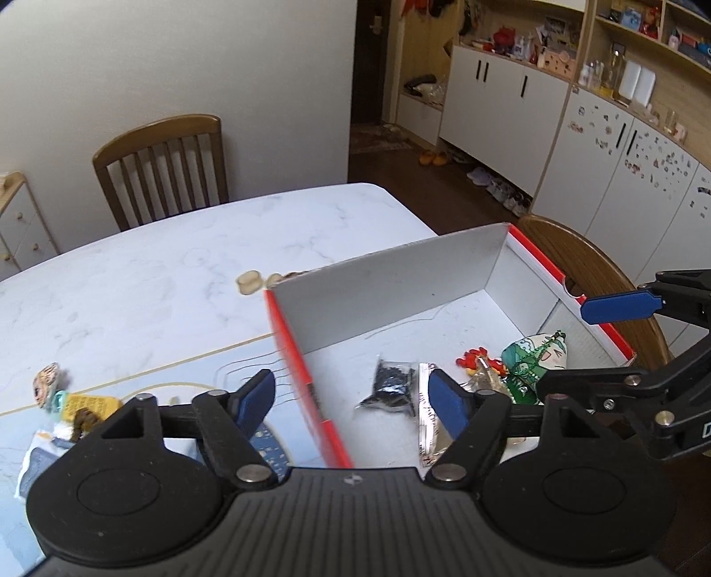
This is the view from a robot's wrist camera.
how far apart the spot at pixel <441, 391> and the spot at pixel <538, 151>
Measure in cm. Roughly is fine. Around 207 cm.
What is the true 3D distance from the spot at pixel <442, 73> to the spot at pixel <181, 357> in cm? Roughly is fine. Around 301 cm.
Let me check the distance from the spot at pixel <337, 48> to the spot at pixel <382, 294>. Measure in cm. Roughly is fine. Around 111 cm.
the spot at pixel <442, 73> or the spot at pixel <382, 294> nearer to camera The spot at pixel <382, 294>.
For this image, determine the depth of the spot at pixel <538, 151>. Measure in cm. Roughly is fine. Around 163 cm.
